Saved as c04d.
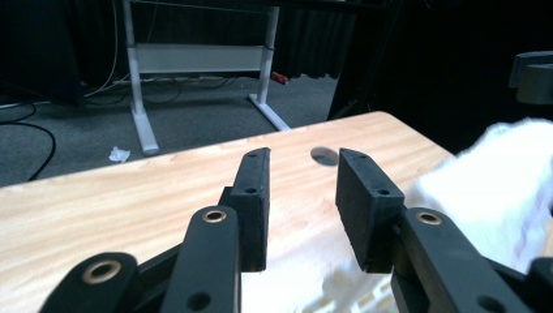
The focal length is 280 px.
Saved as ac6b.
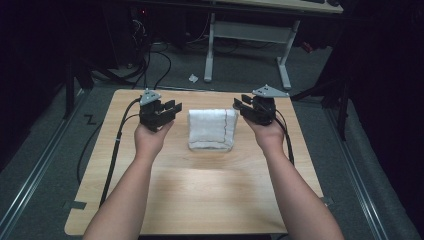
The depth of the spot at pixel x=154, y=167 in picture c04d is 1.2 ft.
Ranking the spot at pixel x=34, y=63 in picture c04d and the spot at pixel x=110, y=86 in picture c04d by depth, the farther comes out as the spot at pixel x=110, y=86 in picture c04d.
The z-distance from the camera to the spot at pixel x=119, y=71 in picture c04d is 5.5 ft.
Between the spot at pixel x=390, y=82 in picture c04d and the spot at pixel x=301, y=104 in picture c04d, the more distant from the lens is the spot at pixel x=301, y=104 in picture c04d.
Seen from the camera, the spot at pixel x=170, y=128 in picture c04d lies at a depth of 5.0 ft.
